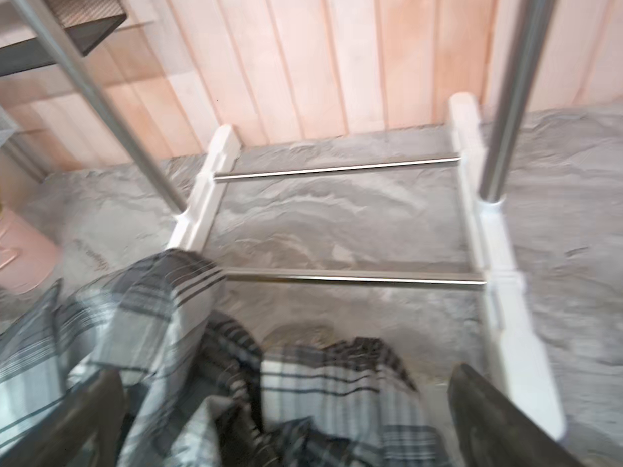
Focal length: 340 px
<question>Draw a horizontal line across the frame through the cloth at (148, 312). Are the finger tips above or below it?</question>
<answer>below</answer>
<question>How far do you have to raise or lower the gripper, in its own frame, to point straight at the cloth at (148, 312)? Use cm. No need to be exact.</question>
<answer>7 down</answer>
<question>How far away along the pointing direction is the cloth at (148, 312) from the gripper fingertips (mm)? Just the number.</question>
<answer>97</answer>
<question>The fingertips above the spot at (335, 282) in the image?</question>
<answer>no</answer>
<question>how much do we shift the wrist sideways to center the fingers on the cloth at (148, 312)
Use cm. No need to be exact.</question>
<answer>9 left</answer>
